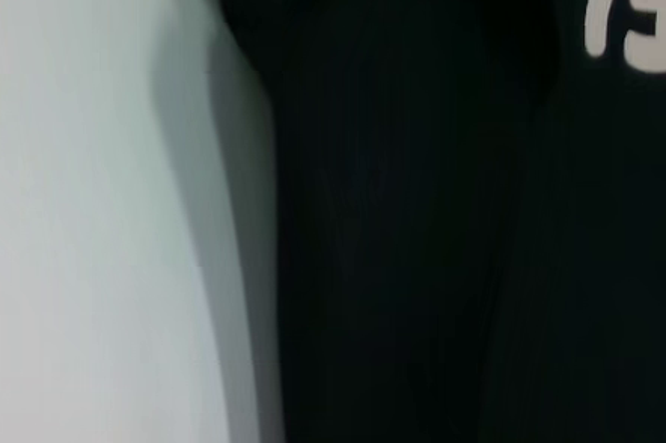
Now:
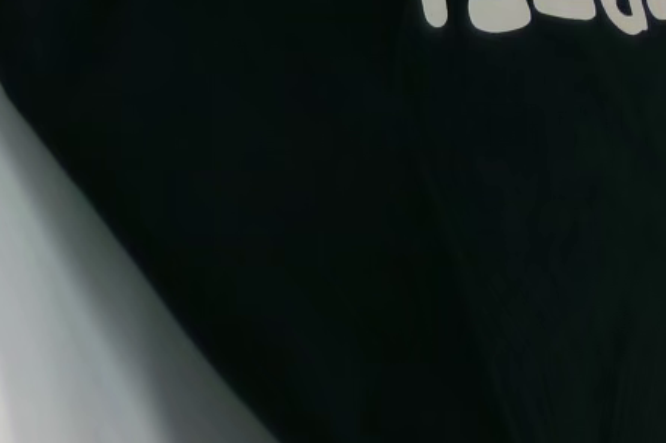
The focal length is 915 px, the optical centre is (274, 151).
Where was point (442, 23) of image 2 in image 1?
[599, 52]
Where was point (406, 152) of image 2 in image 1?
[556, 164]
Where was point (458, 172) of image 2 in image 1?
[599, 192]
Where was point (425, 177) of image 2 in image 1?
[570, 190]
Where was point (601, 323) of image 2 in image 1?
out of view
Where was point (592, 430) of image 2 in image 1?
out of view
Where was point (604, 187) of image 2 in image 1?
out of view
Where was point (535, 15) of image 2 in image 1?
out of view
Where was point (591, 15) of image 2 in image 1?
out of view
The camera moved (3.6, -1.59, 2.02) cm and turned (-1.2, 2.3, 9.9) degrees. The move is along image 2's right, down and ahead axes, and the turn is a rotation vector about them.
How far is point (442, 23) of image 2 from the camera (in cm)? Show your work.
In image 1: (599, 52)
Lens distortion: small
With the camera's turn undone = (599, 52) rotated by (1.2, -2.3, -9.9) degrees = (536, -17)
Parallax in x = 536 - 442 = 94 px
Pixels from centre = 536 - 274 = 262 px
Depth = (focal length * move right - pixels from centre * move ahead) / parallax = (915 * 3.6 - 262 * 2.02) / 94 = (3294 - 529.24) / 94 = 2764.76 / 94 = 29.4 cm
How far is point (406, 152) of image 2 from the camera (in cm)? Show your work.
In image 1: (556, 164)
Lens distortion: small
With the camera's turn undone = (556, 164) rotated by (1.2, -2.3, -9.9) degrees = (513, 100)
Parallax in x = 513 - 406 = 107 px
Pixels from centre = 513 - 274 = 239 px
Depth = (focal length * move right - pixels from centre * move ahead) / parallax = (915 * 3.6 - 239 * 2.02) / 107 = (3294 - 482.78) / 107 = 2811.22 / 107 = 26.3 cm
